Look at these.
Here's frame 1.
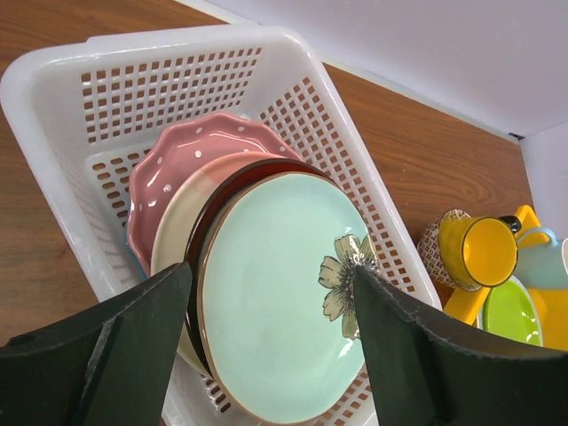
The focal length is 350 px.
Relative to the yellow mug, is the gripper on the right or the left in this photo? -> left
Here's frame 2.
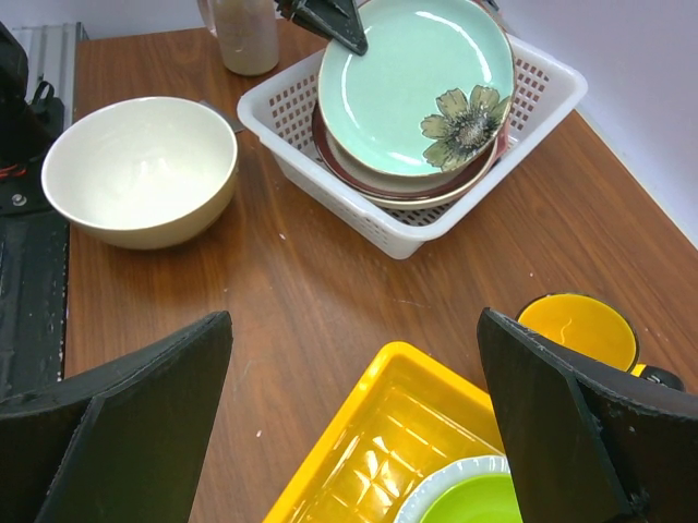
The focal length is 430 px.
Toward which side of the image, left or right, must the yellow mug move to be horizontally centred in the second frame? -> left
